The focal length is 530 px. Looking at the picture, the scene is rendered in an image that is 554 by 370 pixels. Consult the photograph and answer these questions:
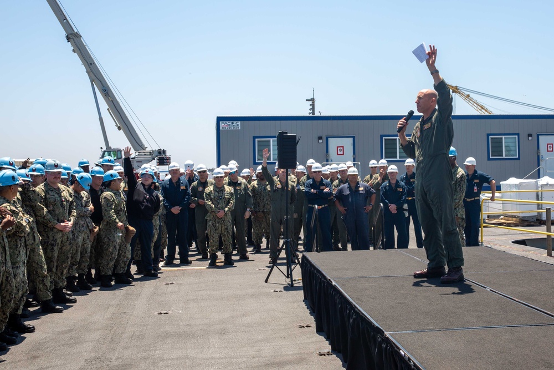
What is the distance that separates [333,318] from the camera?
5.19 m

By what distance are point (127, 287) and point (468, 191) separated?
6.74 metres

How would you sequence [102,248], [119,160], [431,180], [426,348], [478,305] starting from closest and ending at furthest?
[426,348], [478,305], [431,180], [102,248], [119,160]

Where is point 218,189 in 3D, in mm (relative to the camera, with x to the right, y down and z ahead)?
(-1174, 100, 10617)

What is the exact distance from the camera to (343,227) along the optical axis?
10.4 m

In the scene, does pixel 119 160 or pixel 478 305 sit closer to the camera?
pixel 478 305

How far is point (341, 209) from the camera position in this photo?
9922mm

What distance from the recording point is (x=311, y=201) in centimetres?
1039

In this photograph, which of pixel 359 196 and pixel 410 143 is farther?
pixel 359 196

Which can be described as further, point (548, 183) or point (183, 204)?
point (548, 183)

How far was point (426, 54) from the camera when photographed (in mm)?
5156

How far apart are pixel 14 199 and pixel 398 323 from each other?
4.43 metres

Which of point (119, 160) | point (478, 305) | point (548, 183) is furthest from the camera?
point (119, 160)

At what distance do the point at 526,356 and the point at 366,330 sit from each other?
121 centimetres

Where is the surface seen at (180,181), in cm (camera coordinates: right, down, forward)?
(-208, -7, 1136)

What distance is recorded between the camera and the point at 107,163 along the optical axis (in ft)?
33.6

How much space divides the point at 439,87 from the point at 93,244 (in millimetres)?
6246

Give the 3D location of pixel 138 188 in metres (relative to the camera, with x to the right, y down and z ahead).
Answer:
(-2.46, 0.07, 9.41)

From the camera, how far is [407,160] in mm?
11344

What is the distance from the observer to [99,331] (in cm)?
617

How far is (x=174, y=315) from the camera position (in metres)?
6.81

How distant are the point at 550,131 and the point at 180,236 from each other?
64.5 ft

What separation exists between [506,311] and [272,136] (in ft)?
59.6
